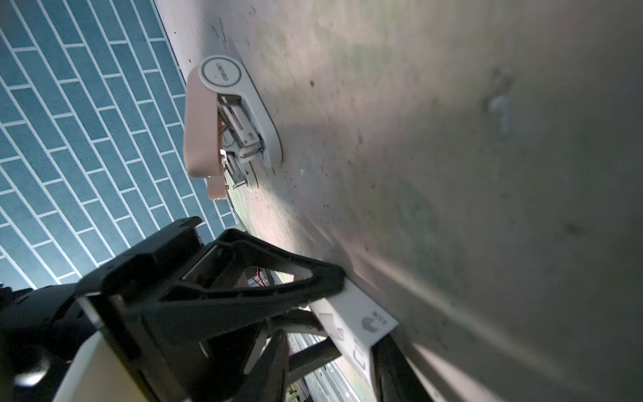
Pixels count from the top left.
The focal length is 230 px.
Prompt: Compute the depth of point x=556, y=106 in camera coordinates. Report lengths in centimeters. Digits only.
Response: 3.1

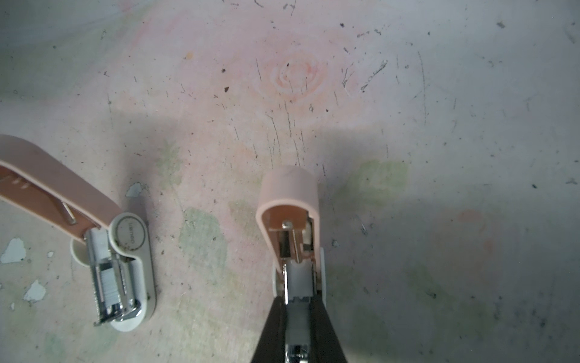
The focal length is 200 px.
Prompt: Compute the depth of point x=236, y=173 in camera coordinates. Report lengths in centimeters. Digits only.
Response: 14.2

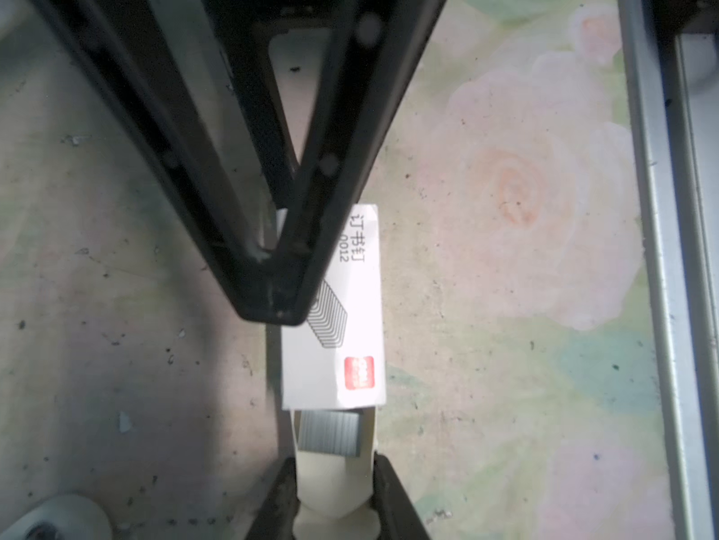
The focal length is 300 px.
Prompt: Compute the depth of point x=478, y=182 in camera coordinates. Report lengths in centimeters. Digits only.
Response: 11.8

